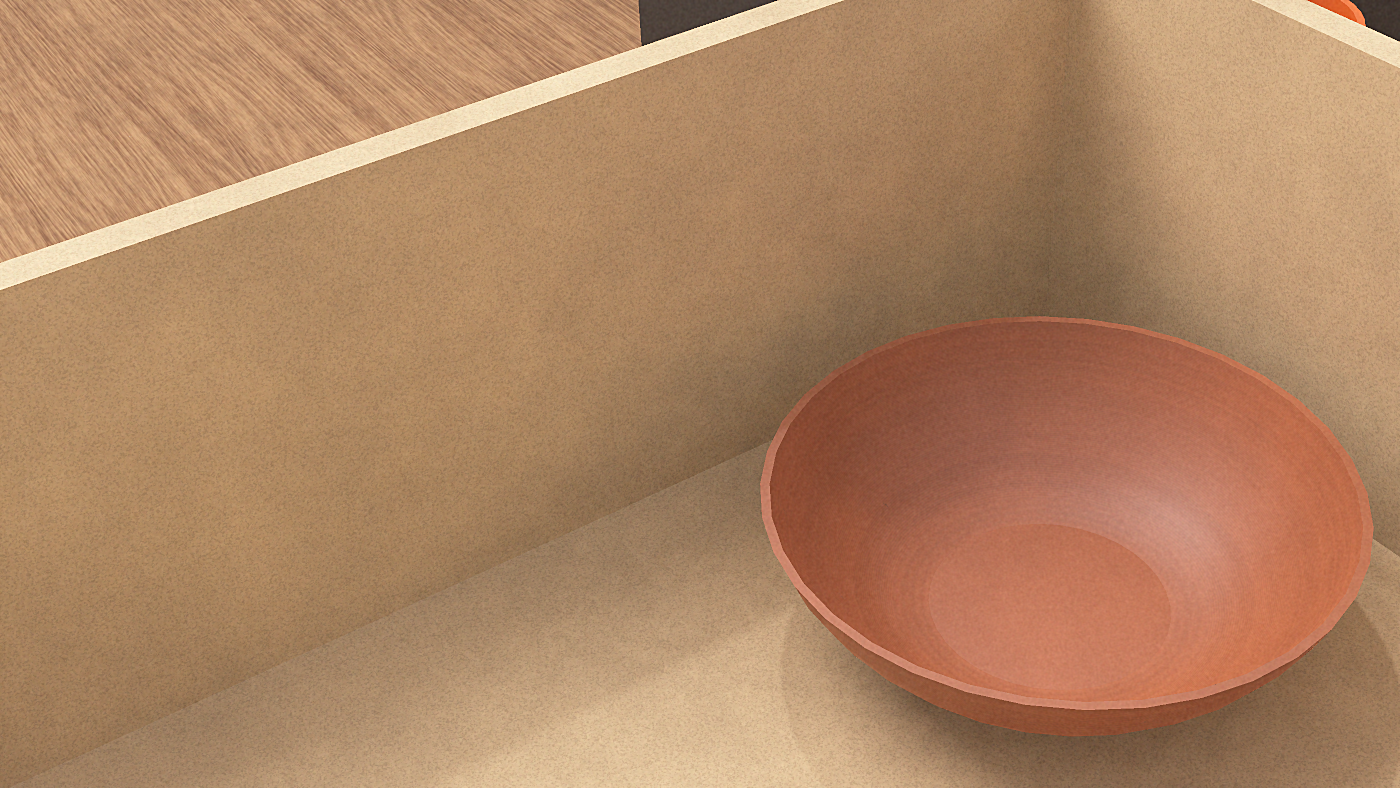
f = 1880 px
(1) Before the grasp: does the bowl fit within a 10 in grip aperture?
Solution: Yes.
(2) Work out how far the bowl is from the camera's viewpoint. [inches] Digits only.
Solution: 25.4
